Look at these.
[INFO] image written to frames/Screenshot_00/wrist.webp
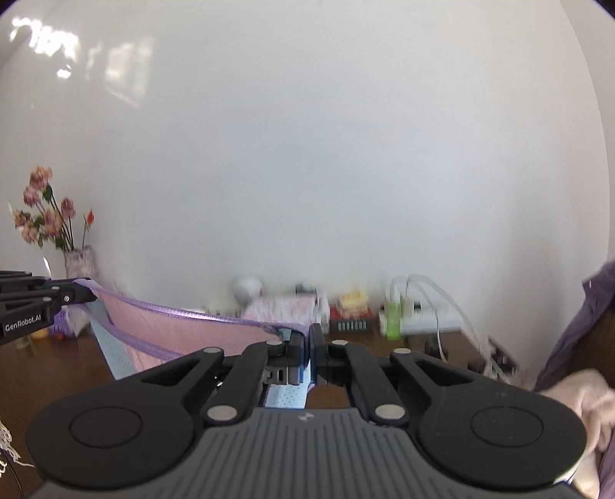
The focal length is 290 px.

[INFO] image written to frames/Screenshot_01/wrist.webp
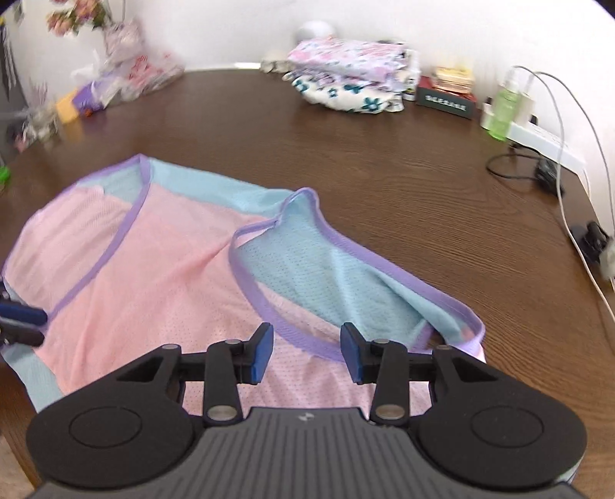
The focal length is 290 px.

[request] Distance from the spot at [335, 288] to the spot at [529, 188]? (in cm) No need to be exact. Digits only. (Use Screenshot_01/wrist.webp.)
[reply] 30
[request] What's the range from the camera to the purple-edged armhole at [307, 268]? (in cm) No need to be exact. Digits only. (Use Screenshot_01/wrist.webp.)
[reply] 21
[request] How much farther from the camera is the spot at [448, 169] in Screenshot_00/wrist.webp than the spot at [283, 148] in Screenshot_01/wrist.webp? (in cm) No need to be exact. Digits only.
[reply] 36
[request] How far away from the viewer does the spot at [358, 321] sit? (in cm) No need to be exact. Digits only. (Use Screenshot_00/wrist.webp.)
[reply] 68
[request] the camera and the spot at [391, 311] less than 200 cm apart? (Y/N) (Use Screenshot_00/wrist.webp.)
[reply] Y
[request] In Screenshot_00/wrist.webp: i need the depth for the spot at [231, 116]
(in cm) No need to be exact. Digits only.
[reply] 72
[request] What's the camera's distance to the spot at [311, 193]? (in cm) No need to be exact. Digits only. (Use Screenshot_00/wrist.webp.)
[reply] 74
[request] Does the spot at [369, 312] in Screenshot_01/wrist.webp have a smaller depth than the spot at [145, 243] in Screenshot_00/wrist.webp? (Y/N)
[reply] Y
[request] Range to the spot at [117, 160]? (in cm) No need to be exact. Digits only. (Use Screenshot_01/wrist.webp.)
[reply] 34
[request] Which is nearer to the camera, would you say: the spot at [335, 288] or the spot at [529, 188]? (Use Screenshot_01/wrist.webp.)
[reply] spot at [335, 288]
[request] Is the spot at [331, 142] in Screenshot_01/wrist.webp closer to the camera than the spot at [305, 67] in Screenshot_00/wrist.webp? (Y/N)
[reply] Y
